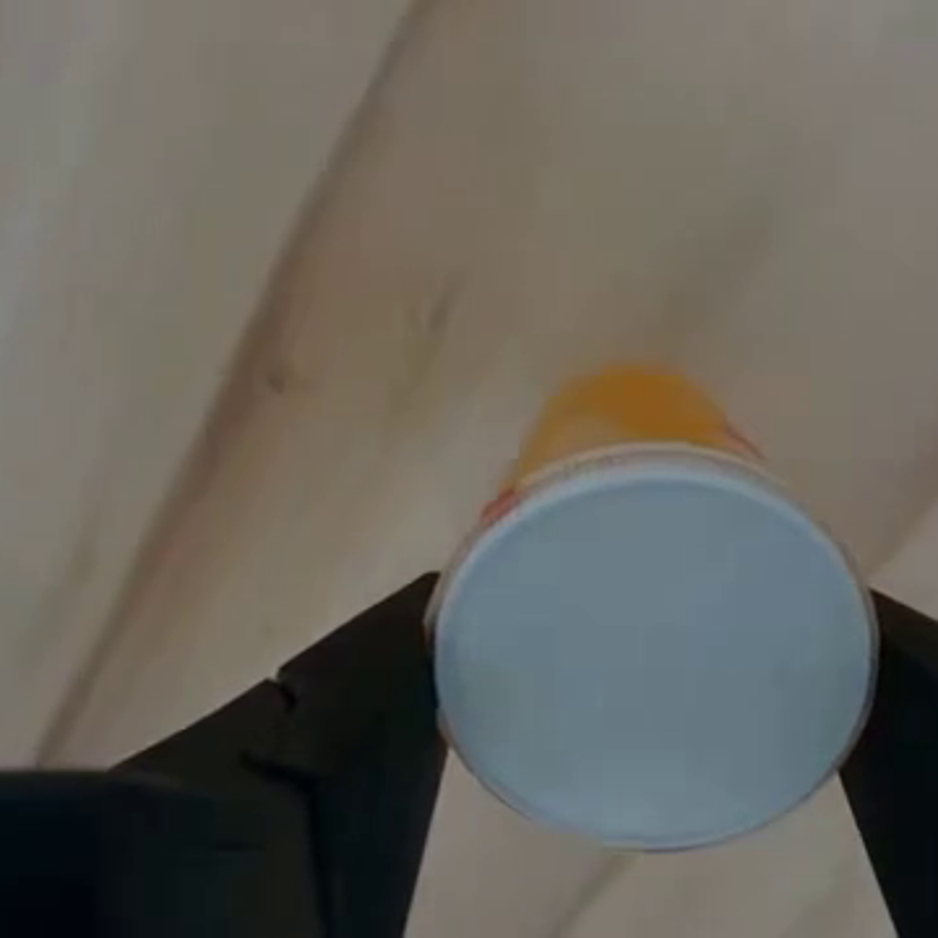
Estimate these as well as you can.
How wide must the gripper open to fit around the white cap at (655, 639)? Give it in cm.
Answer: The real-world width of the white cap at (655, 639) is close to 4.0 centimeters.
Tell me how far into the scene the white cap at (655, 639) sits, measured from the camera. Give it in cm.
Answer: The distance between the camera and the white cap at (655, 639) comes out to 7.5 centimeters.
